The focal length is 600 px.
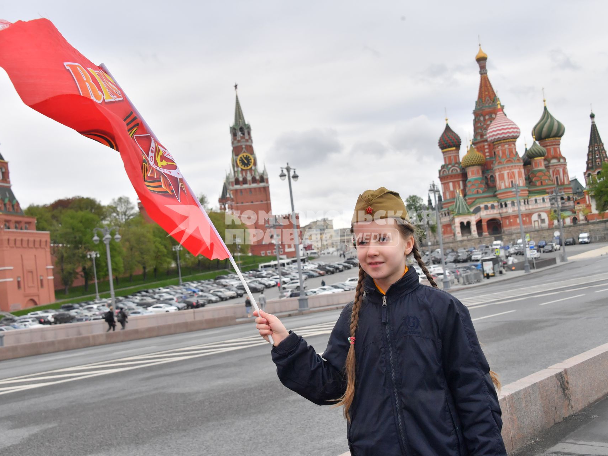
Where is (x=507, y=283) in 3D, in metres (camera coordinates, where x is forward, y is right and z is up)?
(41.37, 14.04, -3.81)

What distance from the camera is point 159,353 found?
1784 centimetres

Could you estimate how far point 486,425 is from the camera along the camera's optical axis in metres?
2.75

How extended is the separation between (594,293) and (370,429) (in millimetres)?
20761

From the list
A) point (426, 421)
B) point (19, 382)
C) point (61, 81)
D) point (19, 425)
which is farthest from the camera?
point (19, 382)

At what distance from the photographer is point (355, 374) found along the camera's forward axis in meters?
3.04

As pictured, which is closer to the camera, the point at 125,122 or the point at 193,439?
the point at 125,122

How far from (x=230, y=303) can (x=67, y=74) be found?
5376 cm

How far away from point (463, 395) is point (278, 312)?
33.9 m

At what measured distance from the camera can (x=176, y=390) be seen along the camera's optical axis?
10.3 m

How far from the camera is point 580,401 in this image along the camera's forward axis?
6338 millimetres

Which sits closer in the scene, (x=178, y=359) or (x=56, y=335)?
(x=178, y=359)

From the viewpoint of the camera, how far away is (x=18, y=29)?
12.0 ft

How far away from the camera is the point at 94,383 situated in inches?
486

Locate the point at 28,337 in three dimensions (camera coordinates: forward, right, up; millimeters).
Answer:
(27064, -12555, -4990)

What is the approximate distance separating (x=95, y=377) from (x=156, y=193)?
10.9m

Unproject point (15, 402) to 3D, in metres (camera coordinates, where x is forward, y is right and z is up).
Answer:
(10.67, -5.19, -3.14)

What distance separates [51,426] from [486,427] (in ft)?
23.8

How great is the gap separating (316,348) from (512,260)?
162ft

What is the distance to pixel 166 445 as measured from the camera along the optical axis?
680 cm

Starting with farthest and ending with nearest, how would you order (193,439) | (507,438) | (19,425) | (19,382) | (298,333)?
1. (298,333)
2. (19,382)
3. (19,425)
4. (193,439)
5. (507,438)

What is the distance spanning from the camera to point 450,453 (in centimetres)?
275
